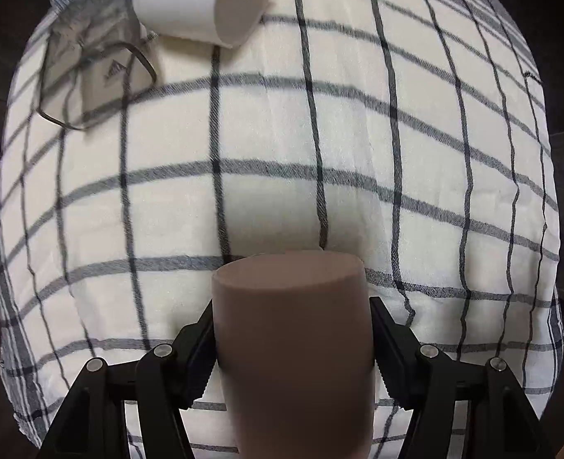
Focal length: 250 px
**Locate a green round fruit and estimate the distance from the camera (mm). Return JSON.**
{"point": null, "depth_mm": null}

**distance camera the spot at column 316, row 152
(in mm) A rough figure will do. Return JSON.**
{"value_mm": 135}

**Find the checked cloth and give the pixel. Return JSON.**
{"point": [298, 143]}

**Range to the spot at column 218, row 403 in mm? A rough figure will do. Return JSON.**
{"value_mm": 142}

